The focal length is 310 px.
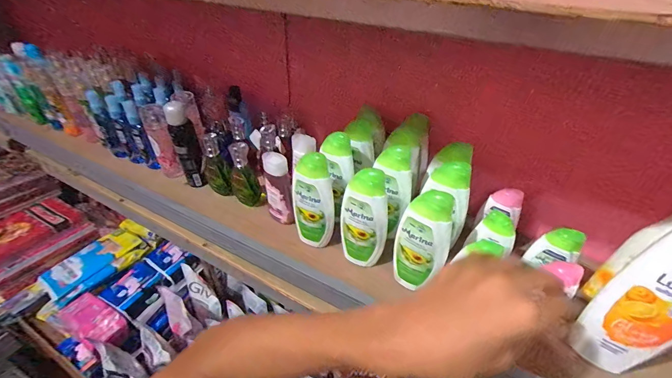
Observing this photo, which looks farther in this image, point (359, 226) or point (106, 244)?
point (106, 244)

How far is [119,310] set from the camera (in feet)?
2.281

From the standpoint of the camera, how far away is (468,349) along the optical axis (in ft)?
0.714

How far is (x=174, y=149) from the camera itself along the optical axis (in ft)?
1.869

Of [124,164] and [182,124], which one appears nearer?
[182,124]

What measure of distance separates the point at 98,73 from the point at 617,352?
99.2 cm

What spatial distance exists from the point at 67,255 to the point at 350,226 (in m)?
0.855

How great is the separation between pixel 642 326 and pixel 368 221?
11.96 inches

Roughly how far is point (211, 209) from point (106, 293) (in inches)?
14.66

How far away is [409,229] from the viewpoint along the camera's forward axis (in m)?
0.402

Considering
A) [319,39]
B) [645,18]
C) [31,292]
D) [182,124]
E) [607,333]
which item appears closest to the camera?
[645,18]

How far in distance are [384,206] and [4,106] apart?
3.307 feet

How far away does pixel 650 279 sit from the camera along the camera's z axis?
0.314 m

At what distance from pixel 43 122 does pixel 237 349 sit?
32.99 inches

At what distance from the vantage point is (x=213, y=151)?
0.547 m

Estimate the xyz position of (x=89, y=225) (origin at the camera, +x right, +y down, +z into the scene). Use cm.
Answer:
(-71.9, 10.7, 89.1)

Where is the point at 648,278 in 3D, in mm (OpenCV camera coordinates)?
(303, 87, 316)

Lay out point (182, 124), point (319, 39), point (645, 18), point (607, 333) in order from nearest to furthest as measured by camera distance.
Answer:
point (645, 18)
point (607, 333)
point (182, 124)
point (319, 39)

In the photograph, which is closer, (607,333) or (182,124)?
(607,333)

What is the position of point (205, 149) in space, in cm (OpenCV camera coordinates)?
(-22.7, -6.9, 53.7)

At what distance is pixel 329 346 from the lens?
10.79 inches

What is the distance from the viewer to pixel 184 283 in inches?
31.37

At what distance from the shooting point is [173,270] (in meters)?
0.792
